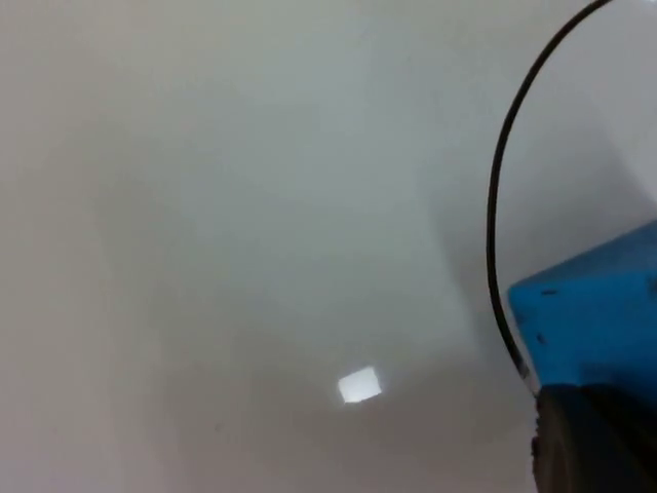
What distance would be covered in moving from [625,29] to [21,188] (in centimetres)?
15.0

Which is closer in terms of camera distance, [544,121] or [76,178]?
[76,178]

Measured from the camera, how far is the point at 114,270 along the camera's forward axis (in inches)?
5.09

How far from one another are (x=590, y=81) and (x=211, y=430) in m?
0.12

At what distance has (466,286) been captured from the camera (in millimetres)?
145

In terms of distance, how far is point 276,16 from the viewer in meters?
0.14

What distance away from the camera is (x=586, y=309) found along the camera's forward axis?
0.383 feet

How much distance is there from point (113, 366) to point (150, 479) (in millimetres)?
23

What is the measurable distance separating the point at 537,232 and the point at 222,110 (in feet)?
0.26

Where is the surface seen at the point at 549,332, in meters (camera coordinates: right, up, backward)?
(0.045, -0.015, -0.131)

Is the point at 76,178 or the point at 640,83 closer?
the point at 76,178

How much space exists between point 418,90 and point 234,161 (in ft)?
0.15

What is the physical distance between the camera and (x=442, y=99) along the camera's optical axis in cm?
15.1

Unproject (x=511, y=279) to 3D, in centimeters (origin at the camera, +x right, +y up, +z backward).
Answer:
(4.2, -0.5, -14.8)

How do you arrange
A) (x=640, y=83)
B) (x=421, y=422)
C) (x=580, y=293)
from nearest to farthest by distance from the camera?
1. (x=580, y=293)
2. (x=421, y=422)
3. (x=640, y=83)

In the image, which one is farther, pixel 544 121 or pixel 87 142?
pixel 544 121

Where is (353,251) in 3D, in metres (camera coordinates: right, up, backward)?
(0.005, 0.001, -0.141)

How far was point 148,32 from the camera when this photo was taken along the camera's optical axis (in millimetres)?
138

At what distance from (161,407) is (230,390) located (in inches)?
0.55

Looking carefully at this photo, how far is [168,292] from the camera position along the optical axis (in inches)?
5.16

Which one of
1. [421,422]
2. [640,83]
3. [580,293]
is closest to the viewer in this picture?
[580,293]

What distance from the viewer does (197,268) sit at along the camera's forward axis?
133 mm

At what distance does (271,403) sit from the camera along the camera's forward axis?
13.2 cm
